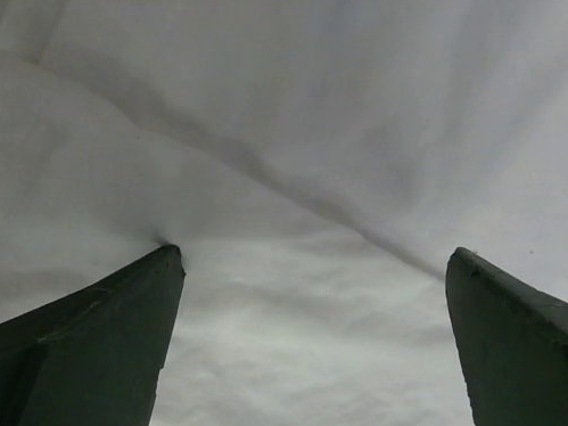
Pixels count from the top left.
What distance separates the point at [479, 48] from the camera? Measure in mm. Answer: 136 mm
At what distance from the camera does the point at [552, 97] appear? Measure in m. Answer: 0.15 m
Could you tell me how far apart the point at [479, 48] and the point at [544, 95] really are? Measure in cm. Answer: 3 cm
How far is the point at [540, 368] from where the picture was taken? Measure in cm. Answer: 9 cm
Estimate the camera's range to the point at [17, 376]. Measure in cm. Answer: 7 cm
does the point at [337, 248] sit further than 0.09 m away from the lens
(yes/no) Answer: yes
